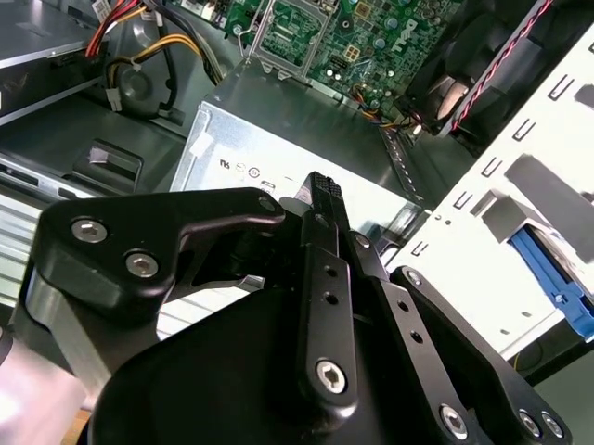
what is distance of the spot at (502, 94) to the camera
Answer: Approximately 17.9 centimeters.
Given the spot at (227, 228) and the spot at (520, 200), return the one closer to the camera.
Answer: The spot at (227, 228) is closest.
Which one is less deep in the scene, the spot at (410, 57) or the spot at (86, 184)?
Answer: The spot at (86, 184) is closer to the camera.
Estimate how far from the lens the spot at (86, 252) is.
Answer: The depth is 6.7 centimeters.
